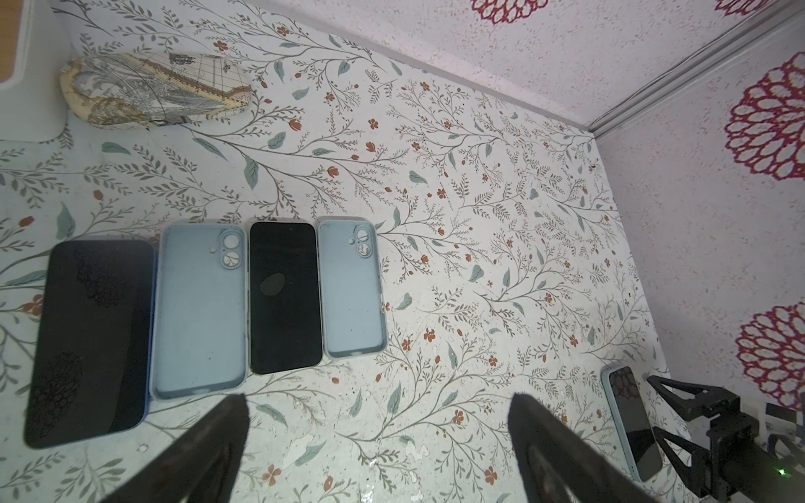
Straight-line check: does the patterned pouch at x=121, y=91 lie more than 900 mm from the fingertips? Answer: no
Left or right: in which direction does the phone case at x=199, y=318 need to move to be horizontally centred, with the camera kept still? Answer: right
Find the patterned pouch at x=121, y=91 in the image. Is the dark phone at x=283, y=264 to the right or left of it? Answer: right
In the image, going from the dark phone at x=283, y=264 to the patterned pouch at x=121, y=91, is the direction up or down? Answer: up
